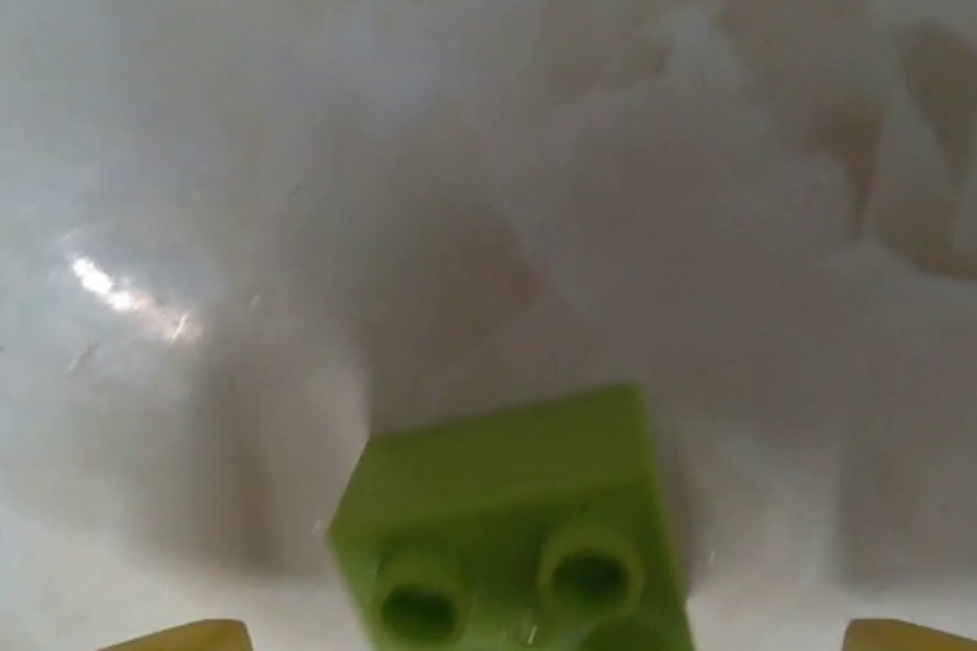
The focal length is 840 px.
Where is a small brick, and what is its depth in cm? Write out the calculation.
Position in the image: (524, 571)
Opposite edges: (363, 622), (675, 555)
Size in pixels = √((675 − 363)² + (622 − 555)²) = 319 px
Physical size ≈ 3.0 cm
Distance = focal length × physical size ÷ size in pixels = 840 × 3.0 ÷ 319 = 7.9 cm
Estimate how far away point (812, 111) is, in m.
0.082
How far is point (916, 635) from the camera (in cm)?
8.5
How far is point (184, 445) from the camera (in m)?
0.097
